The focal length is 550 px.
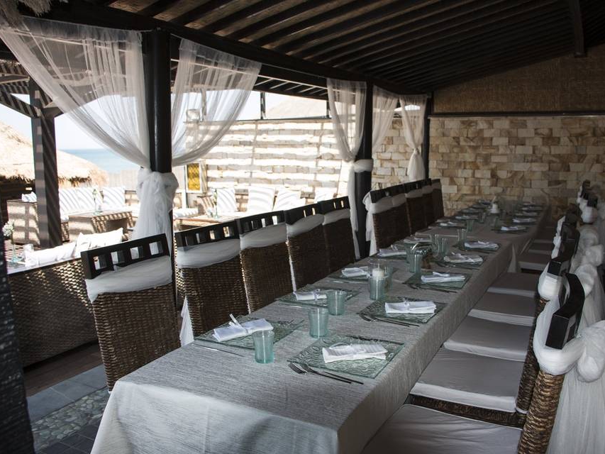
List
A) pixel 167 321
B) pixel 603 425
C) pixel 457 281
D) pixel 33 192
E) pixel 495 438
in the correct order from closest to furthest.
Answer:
pixel 603 425, pixel 495 438, pixel 167 321, pixel 457 281, pixel 33 192

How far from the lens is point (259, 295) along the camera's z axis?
3095 mm

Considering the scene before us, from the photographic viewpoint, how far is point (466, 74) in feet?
26.4

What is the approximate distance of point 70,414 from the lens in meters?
2.95

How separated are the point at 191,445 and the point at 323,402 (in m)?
0.42

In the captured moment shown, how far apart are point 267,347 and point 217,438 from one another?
0.33m

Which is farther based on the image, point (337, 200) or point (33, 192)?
point (33, 192)

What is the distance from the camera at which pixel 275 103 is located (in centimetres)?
1022

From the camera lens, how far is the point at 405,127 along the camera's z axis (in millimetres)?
8104

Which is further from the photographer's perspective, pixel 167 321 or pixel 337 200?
pixel 337 200

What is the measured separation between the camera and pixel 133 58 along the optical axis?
3.67 m

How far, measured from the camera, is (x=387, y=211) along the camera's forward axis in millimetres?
4869

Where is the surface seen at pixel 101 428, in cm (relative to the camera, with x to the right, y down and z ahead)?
(-61, 62, 169)

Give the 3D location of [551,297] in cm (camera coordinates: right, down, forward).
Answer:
(90, 25, 196)

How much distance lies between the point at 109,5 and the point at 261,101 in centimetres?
664

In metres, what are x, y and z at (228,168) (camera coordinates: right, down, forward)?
(-1.41, -1.11, 10.41)

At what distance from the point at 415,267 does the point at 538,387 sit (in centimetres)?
156

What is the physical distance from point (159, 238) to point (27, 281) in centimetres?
156

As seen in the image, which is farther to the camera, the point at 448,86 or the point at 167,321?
the point at 448,86

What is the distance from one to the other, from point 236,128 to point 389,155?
9.55ft

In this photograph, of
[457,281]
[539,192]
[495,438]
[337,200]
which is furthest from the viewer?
[539,192]

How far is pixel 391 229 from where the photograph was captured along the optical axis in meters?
4.90

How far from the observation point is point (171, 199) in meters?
3.87
